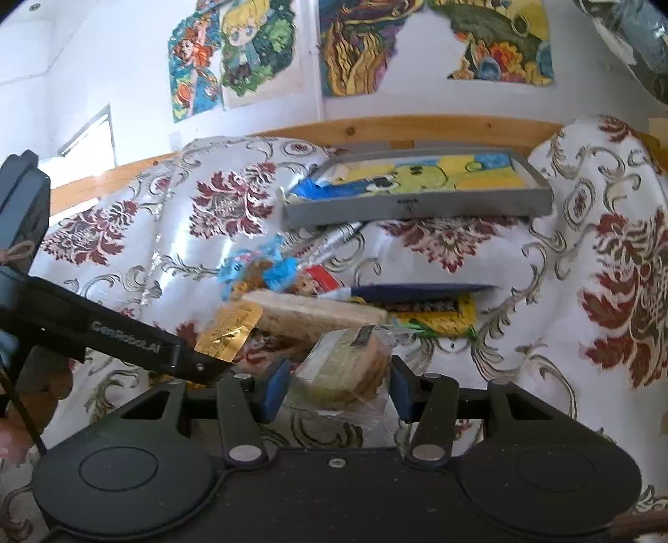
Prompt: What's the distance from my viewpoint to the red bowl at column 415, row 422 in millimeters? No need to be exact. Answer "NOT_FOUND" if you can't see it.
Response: NOT_FOUND

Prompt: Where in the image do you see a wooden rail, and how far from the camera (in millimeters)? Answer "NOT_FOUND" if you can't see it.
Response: column 375, row 125, 569 millimeters

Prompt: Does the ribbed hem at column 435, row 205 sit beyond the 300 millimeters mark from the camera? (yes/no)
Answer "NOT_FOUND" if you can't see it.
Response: NOT_FOUND

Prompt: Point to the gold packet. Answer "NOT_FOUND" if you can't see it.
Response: column 229, row 330

